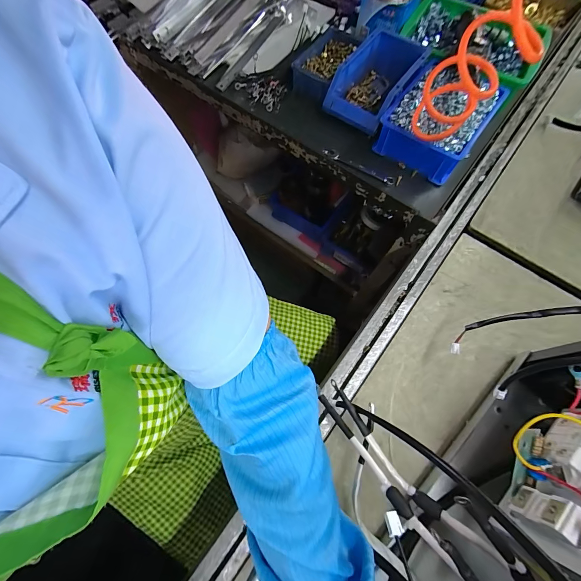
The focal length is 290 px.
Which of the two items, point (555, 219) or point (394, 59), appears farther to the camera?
point (394, 59)

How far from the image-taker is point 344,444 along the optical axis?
0.386m

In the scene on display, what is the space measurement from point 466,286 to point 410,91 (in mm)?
334

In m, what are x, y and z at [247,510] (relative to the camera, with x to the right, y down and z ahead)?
(-0.037, 0.188, 0.246)

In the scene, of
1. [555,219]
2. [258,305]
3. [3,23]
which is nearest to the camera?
[3,23]

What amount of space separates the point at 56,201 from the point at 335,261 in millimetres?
840

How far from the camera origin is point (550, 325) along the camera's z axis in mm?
435

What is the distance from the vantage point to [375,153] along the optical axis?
21.61 inches

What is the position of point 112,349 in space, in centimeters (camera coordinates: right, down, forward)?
(-9.1, 3.0, 14.8)

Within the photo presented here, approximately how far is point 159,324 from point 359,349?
32.1 cm

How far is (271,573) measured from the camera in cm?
25.0

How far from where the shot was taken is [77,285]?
0.425ft

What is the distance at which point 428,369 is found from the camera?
0.421m

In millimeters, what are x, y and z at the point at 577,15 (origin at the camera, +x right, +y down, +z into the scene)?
(611, -584, 649)

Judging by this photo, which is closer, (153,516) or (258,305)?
(258,305)

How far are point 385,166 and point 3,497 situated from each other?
61.4 centimetres

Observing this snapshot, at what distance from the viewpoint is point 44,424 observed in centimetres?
15.9

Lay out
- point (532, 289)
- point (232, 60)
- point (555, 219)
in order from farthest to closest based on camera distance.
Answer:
point (232, 60)
point (555, 219)
point (532, 289)

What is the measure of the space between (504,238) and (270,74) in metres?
0.533

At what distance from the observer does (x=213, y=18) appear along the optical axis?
0.654 m

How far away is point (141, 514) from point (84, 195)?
1.821 feet

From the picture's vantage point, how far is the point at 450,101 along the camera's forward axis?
0.500 metres
